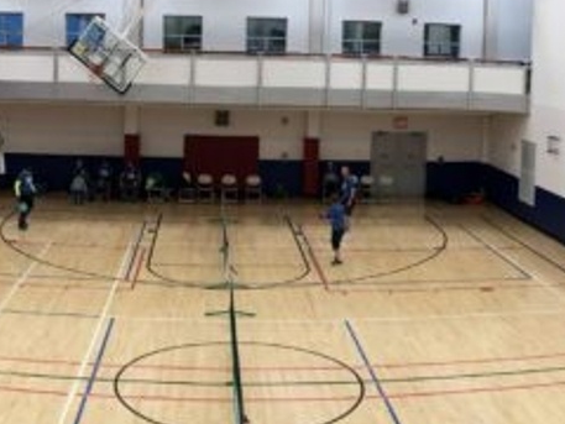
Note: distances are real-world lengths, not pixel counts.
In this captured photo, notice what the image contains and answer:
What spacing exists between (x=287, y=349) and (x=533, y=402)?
4.34m

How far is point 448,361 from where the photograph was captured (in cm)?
1842

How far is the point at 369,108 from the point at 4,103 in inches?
462

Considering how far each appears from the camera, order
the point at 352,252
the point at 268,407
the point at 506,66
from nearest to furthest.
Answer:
the point at 268,407 → the point at 352,252 → the point at 506,66

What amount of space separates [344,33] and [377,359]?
21.8m

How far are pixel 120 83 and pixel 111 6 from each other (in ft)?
18.8

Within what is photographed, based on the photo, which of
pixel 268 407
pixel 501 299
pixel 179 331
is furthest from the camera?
pixel 501 299

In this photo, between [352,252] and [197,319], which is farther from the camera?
[352,252]

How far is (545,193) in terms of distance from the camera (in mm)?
31801

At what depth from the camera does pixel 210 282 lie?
24.0m

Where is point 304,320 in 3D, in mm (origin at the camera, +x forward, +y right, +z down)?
(20846, 405, 2008)

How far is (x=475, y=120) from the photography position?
39.1 metres

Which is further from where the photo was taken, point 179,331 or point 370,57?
point 370,57

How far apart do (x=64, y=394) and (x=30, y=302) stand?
612 cm

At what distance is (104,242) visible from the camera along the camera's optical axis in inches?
1126

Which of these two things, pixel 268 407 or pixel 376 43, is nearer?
pixel 268 407

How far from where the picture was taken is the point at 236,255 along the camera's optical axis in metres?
27.5

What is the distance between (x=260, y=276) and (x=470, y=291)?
14.8 feet

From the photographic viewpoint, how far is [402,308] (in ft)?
72.9

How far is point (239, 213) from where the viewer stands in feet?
114

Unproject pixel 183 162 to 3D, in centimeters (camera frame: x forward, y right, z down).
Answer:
(3811, -333, -165)

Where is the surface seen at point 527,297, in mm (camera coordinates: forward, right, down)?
(23631, 5032, 1774)

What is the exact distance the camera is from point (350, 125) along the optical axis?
1527 inches
